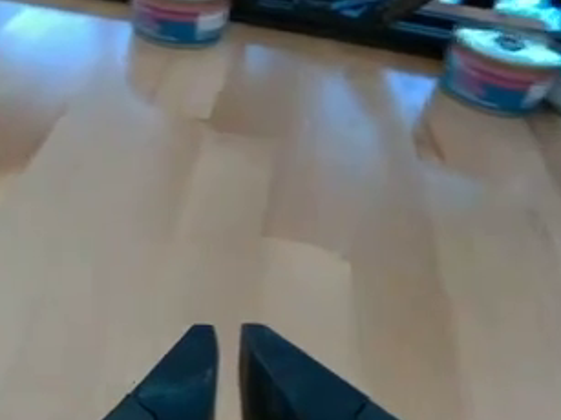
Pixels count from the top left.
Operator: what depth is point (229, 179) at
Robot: About 356 millimetres.
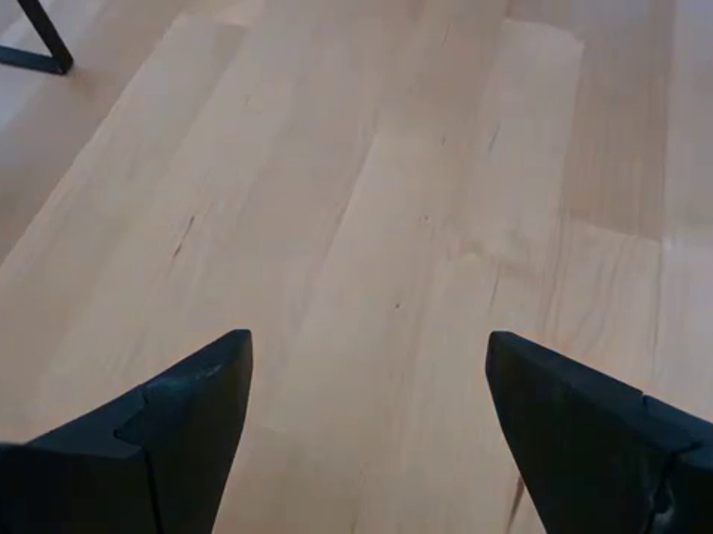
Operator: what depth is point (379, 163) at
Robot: About 242 millimetres.
